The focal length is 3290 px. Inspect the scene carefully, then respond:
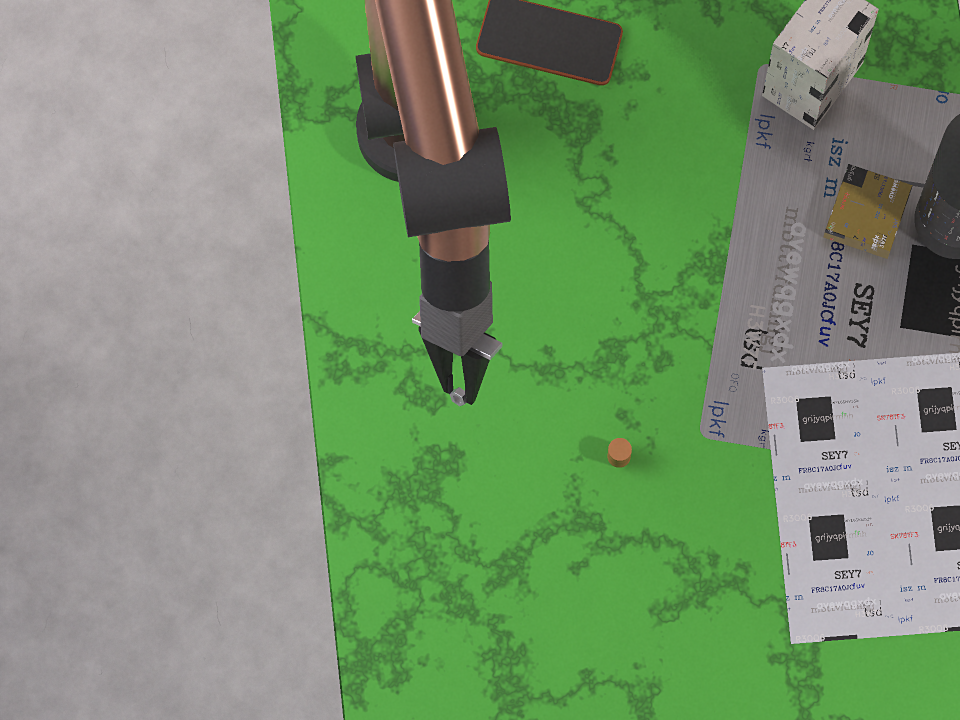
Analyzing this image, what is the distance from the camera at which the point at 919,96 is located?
3.566m

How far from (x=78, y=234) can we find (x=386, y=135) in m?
1.086

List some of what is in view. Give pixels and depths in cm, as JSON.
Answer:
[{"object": "box", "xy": [867, 211], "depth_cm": 350.1}, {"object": "phone", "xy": [550, 40], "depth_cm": 357.8}]

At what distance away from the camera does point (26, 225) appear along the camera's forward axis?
4421 millimetres

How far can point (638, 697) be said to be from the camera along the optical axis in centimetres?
339.2

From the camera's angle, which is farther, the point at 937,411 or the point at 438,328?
the point at 937,411

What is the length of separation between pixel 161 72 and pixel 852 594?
4.863 ft

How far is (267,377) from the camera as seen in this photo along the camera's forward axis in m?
4.361

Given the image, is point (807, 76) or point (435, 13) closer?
point (435, 13)

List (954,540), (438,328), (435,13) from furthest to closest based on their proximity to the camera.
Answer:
(954,540) > (438,328) > (435,13)

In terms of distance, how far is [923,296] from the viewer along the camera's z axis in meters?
3.505

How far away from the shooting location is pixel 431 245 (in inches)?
119.92

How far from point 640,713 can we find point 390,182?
633mm

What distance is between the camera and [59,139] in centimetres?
445.3

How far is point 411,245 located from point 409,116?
557mm

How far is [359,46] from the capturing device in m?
3.587

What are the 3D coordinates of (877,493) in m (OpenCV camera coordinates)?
(0.416, 0.140, 3.447)

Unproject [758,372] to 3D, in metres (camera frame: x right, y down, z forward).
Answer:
(0.295, 0.013, 3.484)
